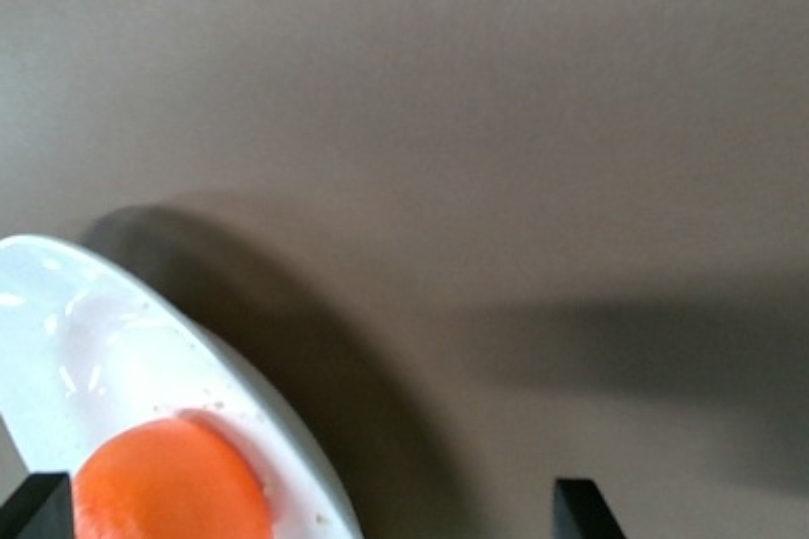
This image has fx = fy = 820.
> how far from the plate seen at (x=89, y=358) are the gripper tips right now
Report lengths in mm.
187 mm
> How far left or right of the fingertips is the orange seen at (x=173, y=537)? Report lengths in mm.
52 mm left
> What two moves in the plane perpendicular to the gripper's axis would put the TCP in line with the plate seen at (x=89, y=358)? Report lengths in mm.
100 mm left / 21 mm down
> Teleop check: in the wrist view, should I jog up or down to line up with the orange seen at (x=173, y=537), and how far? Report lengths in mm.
58 mm down
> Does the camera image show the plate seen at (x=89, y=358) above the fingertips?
yes
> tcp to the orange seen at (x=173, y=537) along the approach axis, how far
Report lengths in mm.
87 mm
